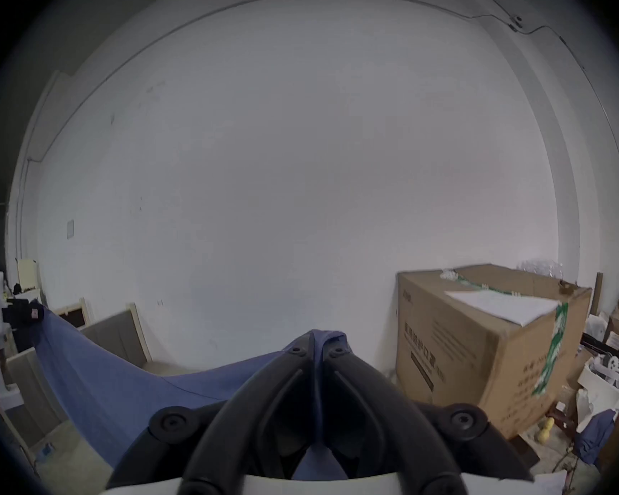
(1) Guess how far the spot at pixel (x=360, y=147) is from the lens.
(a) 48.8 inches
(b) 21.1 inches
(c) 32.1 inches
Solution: c
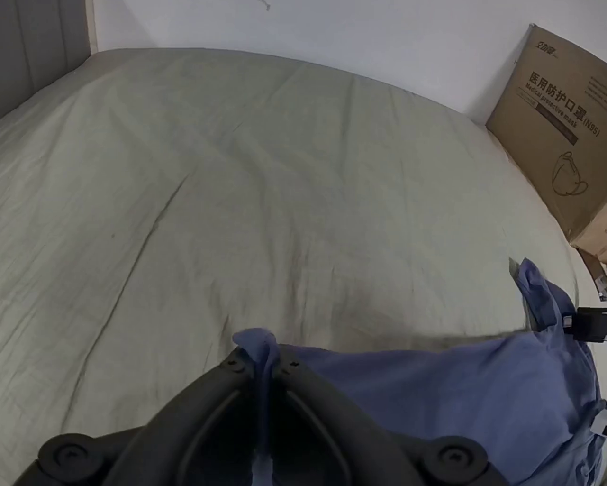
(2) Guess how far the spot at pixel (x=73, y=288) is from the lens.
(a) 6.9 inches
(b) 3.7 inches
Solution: a
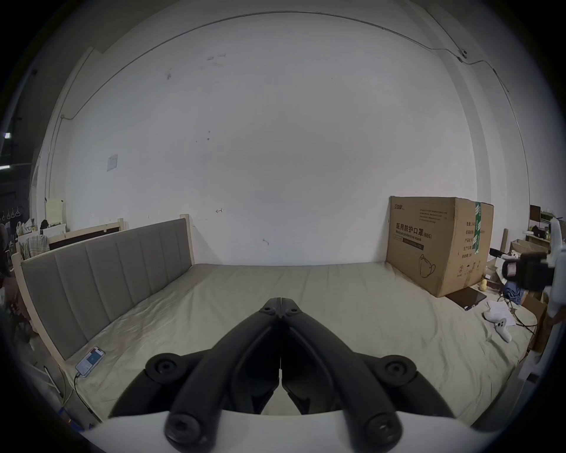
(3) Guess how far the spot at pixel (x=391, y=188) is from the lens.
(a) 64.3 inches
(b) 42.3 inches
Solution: b
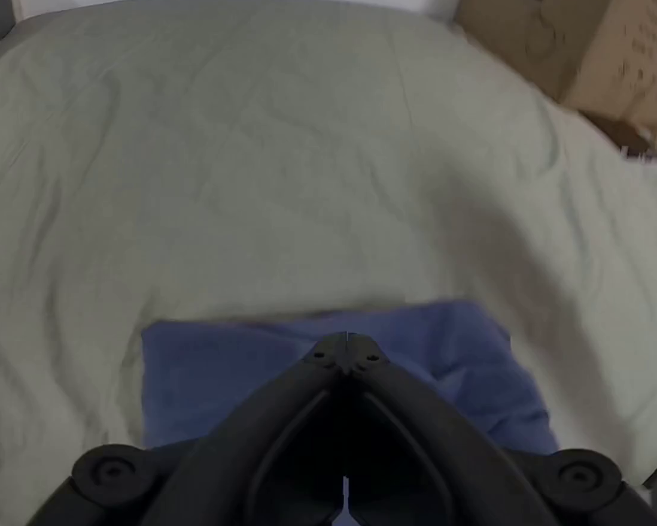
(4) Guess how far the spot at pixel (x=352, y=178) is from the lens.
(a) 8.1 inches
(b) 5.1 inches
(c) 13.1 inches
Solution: c
